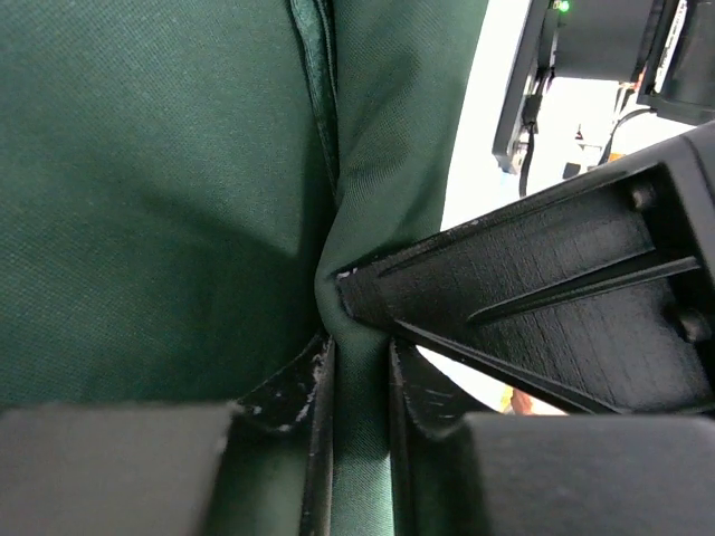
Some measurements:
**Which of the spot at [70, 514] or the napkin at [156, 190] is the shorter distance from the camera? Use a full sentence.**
Between the napkin at [156, 190] and the spot at [70, 514], the nearer to the camera turns out to be the spot at [70, 514].

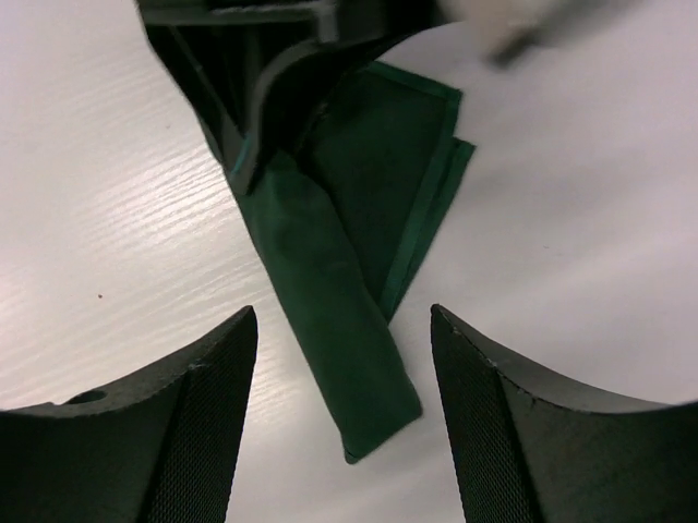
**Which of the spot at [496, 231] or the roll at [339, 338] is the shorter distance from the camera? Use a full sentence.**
Between the roll at [339, 338] and the spot at [496, 231], the nearer to the camera turns out to be the roll at [339, 338].

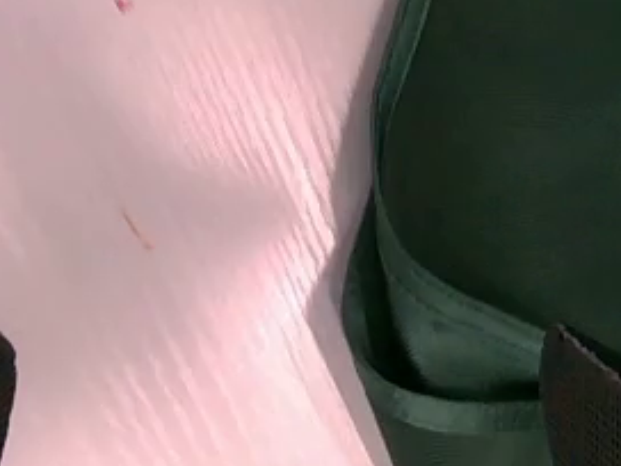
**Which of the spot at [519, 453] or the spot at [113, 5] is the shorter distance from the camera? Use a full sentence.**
Between the spot at [113, 5] and the spot at [519, 453], the nearer to the camera turns out to be the spot at [113, 5].

